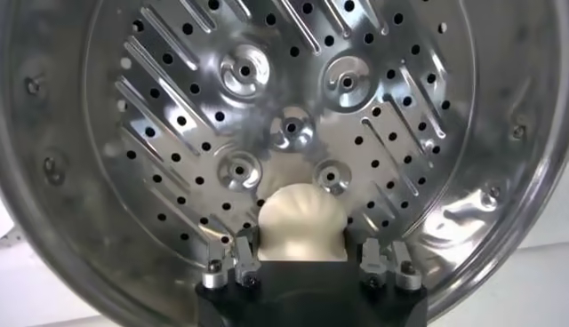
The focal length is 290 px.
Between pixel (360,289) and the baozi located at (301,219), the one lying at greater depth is the baozi located at (301,219).
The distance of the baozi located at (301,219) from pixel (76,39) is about 18 cm.
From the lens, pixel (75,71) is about 18 cm away.
